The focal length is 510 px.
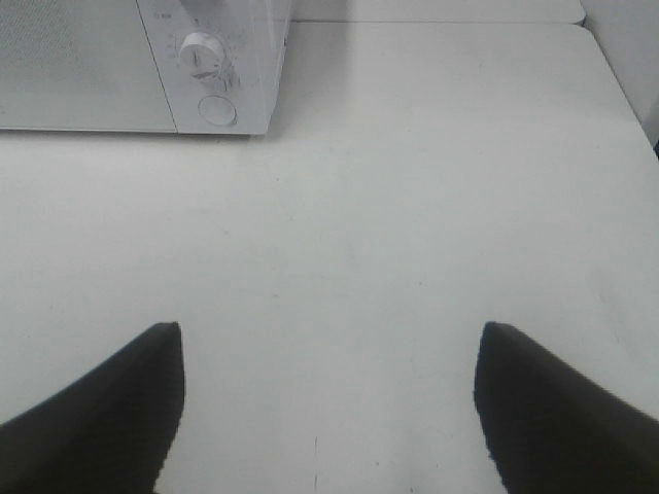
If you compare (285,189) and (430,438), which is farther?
(285,189)

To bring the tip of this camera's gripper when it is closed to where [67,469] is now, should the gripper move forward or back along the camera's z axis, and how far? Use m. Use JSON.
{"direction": "back", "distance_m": 0.051}

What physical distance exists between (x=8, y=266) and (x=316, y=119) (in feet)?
1.063

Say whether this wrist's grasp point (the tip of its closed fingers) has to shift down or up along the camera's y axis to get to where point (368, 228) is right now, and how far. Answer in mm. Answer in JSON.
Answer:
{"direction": "up", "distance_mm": 30}

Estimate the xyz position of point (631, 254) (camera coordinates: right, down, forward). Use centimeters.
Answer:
(26.0, 2.3, 44.7)

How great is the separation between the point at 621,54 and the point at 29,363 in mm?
671

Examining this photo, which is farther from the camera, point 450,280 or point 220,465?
point 450,280

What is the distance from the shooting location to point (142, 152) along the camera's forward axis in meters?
0.534

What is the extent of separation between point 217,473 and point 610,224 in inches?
15.22

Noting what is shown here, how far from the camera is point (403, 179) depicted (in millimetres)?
505

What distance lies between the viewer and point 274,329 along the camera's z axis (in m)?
0.406

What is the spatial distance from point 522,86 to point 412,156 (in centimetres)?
17.8

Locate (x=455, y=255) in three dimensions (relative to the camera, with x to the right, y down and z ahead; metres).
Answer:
(0.110, 0.024, 0.447)

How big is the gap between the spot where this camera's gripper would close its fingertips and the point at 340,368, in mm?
274

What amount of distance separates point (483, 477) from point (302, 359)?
0.477ft

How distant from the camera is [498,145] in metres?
0.534

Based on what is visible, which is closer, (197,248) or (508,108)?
(197,248)

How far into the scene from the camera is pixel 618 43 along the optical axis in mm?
603

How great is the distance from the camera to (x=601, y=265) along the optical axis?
441 millimetres

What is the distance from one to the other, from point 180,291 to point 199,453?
132 millimetres

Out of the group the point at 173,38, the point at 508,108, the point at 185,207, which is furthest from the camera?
the point at 508,108

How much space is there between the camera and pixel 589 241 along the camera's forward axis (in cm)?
45.6

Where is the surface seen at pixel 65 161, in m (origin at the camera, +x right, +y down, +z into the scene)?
(-0.268, -0.068, 0.528)

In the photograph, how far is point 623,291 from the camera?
0.424 meters

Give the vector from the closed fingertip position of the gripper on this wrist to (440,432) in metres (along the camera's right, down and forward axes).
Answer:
(0.076, 0.109, 0.235)

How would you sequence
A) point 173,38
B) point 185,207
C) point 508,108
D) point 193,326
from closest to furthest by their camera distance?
point 193,326, point 173,38, point 185,207, point 508,108

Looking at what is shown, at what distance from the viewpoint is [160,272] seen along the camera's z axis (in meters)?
0.441
